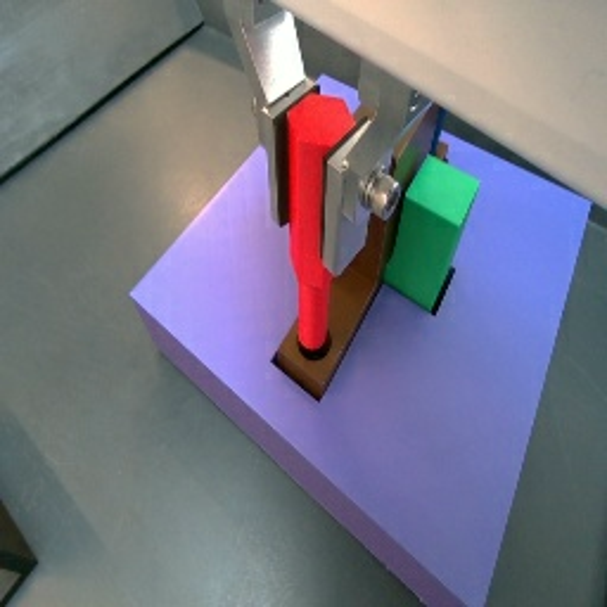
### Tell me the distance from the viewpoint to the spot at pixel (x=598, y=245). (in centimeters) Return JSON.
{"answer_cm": 31.5}

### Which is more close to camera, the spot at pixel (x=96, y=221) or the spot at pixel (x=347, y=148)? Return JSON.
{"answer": "spot at pixel (x=347, y=148)"}

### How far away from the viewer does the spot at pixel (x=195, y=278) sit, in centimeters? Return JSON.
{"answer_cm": 24.2}

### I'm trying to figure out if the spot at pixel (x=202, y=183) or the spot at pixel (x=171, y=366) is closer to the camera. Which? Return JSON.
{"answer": "spot at pixel (x=171, y=366)"}

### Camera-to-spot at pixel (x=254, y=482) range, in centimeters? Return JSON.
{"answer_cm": 23.8}

